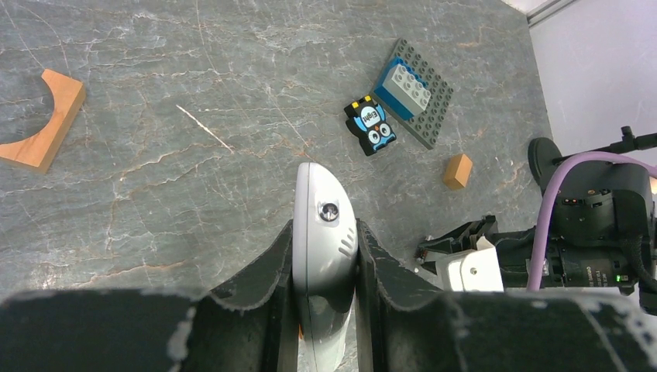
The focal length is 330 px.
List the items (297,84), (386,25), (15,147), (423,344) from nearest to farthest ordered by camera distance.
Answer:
(423,344) < (15,147) < (297,84) < (386,25)

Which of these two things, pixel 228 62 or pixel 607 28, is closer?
pixel 228 62

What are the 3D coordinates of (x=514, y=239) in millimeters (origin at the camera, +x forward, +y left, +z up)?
(330, -180, -53)

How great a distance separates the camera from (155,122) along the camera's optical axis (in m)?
0.31

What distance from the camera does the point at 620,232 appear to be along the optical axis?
264 mm

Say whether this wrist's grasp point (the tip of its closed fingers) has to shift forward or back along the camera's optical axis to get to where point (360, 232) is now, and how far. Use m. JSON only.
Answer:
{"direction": "back", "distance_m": 0.027}

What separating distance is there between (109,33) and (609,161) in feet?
1.47

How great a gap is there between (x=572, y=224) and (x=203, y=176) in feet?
1.09

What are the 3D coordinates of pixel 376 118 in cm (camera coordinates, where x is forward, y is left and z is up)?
(43.4, -5.6, 8.8)

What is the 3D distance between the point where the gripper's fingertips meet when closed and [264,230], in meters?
0.21

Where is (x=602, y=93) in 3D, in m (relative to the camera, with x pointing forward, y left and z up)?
(0.705, -0.574, 0.198)

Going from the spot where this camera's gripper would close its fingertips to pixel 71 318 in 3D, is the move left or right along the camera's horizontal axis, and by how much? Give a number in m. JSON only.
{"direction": "left", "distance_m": 0.024}

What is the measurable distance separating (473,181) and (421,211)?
0.449 feet

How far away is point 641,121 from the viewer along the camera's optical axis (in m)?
0.65

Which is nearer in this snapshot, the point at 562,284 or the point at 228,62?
the point at 562,284

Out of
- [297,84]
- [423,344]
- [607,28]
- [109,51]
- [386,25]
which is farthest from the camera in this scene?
[607,28]

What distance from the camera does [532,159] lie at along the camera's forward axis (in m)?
0.65

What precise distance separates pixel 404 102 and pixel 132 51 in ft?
1.03

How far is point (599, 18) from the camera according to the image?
28.32 inches

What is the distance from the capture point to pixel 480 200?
0.55m

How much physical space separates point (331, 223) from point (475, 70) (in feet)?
2.04

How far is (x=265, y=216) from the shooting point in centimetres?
34.7

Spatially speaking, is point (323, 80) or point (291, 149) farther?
point (323, 80)

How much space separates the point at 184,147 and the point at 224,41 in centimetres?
13.2

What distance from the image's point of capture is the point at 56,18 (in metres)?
0.28

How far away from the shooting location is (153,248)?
11.34 inches

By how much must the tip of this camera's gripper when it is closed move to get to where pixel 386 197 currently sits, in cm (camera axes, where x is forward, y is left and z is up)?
(29.0, -7.1, 0.5)
